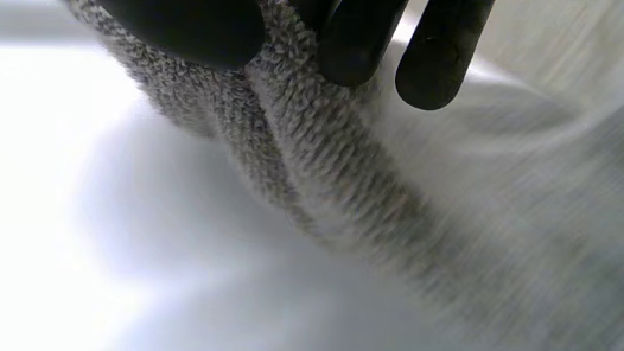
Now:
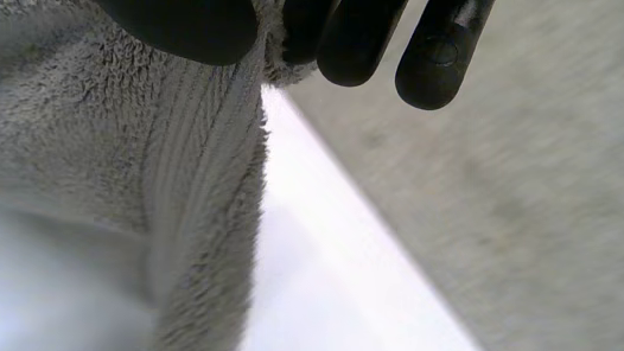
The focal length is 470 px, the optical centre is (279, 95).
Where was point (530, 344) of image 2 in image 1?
out of view
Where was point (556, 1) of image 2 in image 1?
out of view
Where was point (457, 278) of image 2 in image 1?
out of view
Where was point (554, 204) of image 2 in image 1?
out of view
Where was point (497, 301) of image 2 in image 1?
out of view
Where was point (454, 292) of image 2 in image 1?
out of view
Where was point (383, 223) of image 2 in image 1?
out of view
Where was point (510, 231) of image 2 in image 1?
out of view
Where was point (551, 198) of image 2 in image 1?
out of view
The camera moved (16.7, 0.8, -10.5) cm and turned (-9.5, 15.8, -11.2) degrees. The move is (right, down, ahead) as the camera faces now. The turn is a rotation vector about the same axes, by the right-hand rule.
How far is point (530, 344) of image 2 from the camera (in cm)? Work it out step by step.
Same point in image 1: out of view, so can't triangulate
Estimated depth: about 61.1 cm
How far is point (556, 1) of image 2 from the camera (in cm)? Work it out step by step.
Same point in image 1: out of view, so can't triangulate
Estimated depth: about 54.9 cm
